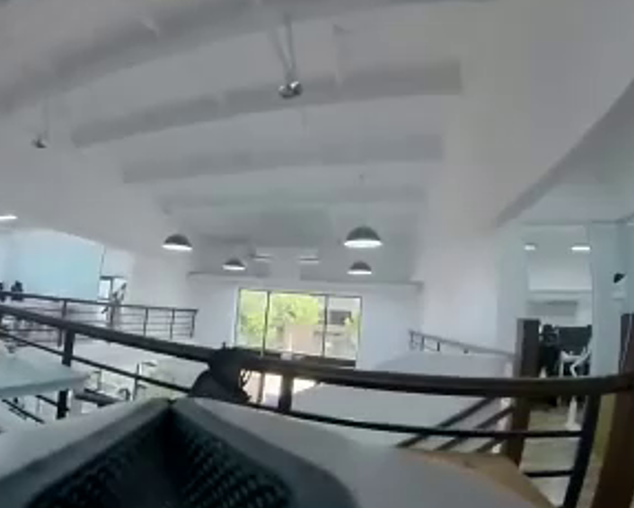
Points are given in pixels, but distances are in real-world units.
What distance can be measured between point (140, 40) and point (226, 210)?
3.92m

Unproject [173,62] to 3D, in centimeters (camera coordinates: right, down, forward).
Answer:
(-135.8, -202.6, 293.6)

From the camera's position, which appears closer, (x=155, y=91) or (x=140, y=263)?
(x=155, y=91)

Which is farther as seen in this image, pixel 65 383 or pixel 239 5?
pixel 239 5

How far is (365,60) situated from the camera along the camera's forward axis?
3295 millimetres

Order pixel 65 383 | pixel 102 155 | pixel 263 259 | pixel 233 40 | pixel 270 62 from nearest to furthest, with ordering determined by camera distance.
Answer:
pixel 65 383 → pixel 233 40 → pixel 270 62 → pixel 102 155 → pixel 263 259

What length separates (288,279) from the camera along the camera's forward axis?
6488mm

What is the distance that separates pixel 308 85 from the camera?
12.124 ft

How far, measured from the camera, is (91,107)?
3.46 metres

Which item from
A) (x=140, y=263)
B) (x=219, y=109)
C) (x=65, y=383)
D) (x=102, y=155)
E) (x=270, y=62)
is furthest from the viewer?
(x=140, y=263)

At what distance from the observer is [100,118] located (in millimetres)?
3784

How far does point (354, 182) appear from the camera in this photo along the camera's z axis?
19.909ft

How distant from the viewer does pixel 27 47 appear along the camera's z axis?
207.9 centimetres

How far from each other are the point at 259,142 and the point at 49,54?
10.334 ft

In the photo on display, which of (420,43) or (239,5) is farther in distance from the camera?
(420,43)

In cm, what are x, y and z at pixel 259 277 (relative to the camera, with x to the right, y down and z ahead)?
(-106.8, 45.4, 640.6)

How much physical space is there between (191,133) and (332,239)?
3.37m

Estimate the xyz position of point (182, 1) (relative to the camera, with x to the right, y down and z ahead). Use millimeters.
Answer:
(-932, -2104, 2165)

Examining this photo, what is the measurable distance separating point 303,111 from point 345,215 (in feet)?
9.66

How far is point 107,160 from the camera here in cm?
487.5

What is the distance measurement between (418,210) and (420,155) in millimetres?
1529

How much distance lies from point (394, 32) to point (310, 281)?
14.805 feet

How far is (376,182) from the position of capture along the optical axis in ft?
19.86
